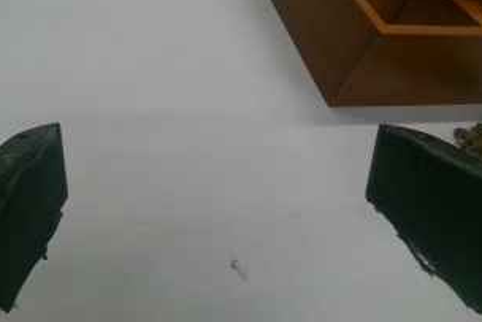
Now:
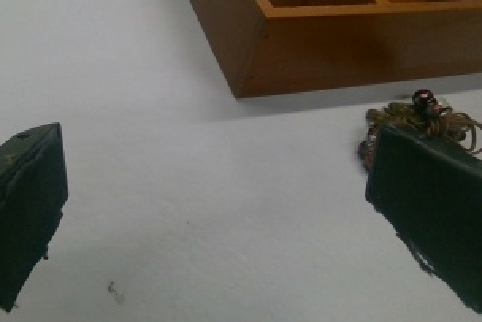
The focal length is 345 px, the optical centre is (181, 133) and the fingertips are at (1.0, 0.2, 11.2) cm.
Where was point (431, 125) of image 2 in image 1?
out of view
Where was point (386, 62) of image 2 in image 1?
[478, 84]
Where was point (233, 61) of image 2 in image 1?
[331, 71]
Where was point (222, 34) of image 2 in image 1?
[319, 45]
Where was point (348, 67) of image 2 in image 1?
[440, 85]
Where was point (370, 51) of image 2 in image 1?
[466, 72]
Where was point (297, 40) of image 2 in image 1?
[401, 56]
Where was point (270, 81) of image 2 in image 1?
[364, 93]
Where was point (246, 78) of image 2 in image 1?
[344, 88]
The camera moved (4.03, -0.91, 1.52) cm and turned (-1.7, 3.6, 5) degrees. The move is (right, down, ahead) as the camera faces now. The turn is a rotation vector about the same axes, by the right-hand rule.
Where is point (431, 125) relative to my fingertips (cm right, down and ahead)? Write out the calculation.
In image 1: out of view, so can't triangulate
Depth by eye ≈ 15.8 cm
Right of the camera ≈ 11.6 cm
Down from the camera ≈ -0.4 cm
Offset = (right, down, depth) − fingertips = (11.6, -0.4, 15.8) − (1.0, 0.2, 11.2) = (10.6, -0.6, 4.6) cm
If I closed now, would that point be between the fingertips? no
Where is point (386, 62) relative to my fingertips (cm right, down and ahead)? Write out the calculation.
In image 1: (478, 84)
Lens distortion: small
Without the rotation = (478, 84) rotated by (1.7, -3.6, -5) degrees = (438, 52)
Disparity in x = 438 − 386 = 52 px
Pixels from centre = 438 − 181 = 257 px
Depth = (focal length × move right − pixels from centre × move ahead) / disparity = (345 × 4.03 − 257 × 1.52) / 52 = (1390.35 − 390.64) / 52 = 999.71 / 52 = 19.2 cm
Right of the camera = (x − centre x) × depth / focal length = (386 − 181) × 19.2 / 345 = 11.4 cm
Down from the camera = (y − centre y) × depth / focal length = (62 − 133) × 19.2 / 345 = -4.0 cm
Offset = (right, down, depth) − fingertips = (11.4, -4.0, 19.2) − (1.0, 0.2, 11.2) = (10.4, -4.2, 8.0) cm
If I closed now, would that point be between the fingertips? no
